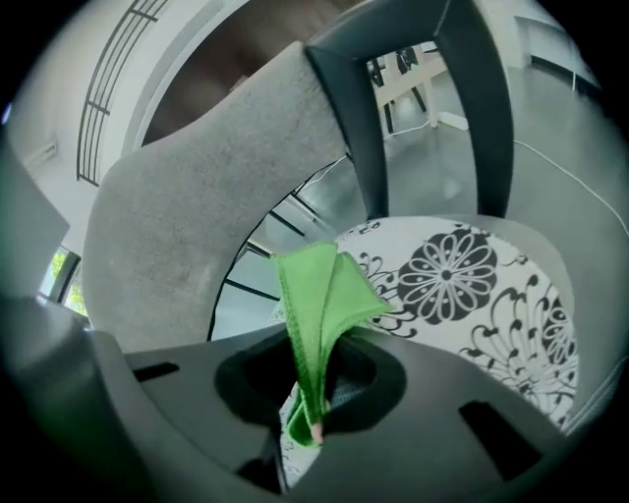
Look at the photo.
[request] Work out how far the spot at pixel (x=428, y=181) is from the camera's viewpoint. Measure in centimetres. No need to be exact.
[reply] 57 centimetres.
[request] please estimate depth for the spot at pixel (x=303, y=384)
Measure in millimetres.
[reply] 99 millimetres.
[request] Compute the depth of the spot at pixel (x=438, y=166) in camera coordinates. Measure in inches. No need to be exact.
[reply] 22 inches.
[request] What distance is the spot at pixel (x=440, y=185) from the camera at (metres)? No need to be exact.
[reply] 0.53 metres.
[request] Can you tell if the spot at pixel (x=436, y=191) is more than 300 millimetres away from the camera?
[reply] Yep.
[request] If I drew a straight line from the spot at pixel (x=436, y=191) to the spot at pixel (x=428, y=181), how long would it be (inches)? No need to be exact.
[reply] 3 inches.
